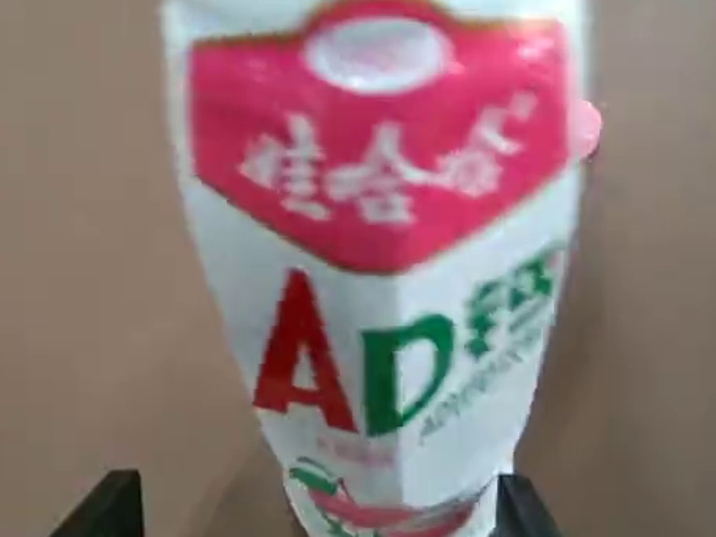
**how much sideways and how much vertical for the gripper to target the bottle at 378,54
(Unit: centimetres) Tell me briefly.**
1.2 cm to the right and 8.7 cm up.

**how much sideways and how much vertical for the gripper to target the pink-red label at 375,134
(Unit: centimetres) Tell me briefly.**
1.2 cm to the right and 7.8 cm up.

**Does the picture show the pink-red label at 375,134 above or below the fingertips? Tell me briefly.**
In the picture, the pink-red label at 375,134 is above the fingertips.

